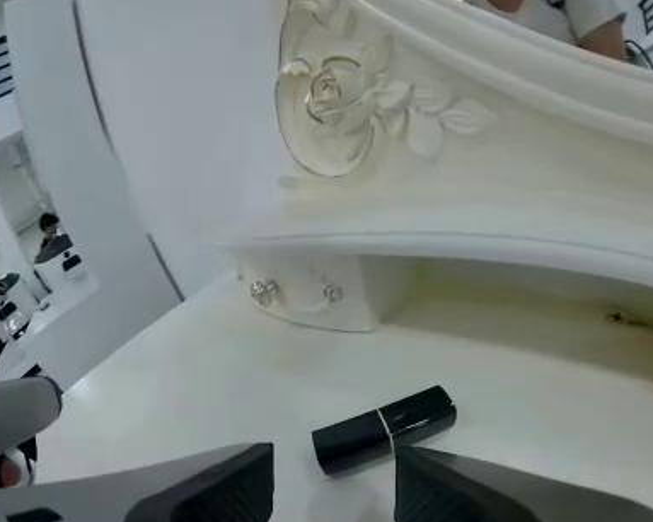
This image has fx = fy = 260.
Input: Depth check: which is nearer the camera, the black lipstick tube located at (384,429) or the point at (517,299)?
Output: The black lipstick tube located at (384,429).
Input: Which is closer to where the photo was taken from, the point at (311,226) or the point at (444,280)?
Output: The point at (311,226).
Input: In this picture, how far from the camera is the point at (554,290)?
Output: 0.18 m.
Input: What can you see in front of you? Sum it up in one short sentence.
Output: A shiny black tube with a silver band, a white surface, a small drawer with sparkly pulls, a carved flower and my gripper's fingers.
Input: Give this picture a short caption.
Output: Reaching for a black tube on a vanity
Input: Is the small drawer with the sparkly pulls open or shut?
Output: It looks shut
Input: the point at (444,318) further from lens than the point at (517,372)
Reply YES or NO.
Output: YES.
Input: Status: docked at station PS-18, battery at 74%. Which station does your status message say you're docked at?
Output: PS-18
